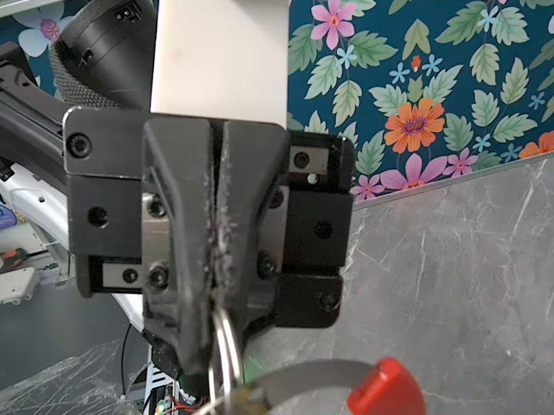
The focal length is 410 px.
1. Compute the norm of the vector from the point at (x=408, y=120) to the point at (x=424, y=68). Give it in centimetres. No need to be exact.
8 cm
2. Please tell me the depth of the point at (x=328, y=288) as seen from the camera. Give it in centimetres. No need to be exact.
16 cm
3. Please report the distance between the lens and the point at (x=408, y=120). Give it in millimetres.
717 mm
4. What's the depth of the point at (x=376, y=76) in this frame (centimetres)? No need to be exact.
67 cm
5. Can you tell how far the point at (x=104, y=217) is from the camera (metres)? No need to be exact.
0.14 m
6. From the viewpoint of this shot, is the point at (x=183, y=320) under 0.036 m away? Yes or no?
No
